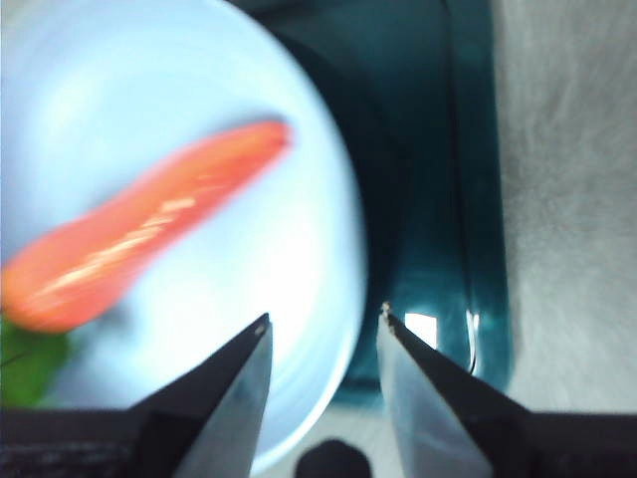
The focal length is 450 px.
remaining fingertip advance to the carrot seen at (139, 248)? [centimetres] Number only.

6.5

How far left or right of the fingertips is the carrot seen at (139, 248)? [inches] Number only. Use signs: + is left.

+3.0

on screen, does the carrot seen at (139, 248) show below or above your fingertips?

above

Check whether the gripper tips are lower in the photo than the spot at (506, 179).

yes

